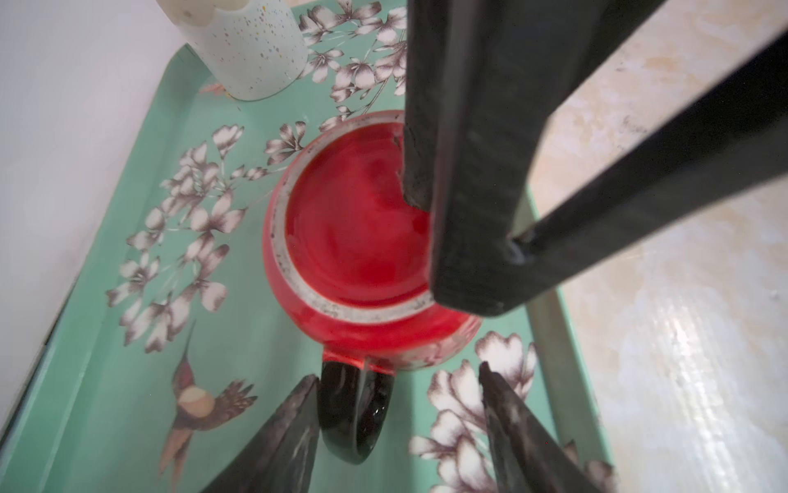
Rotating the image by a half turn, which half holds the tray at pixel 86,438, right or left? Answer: Right
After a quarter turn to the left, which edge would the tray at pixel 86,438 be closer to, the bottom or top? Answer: Bottom
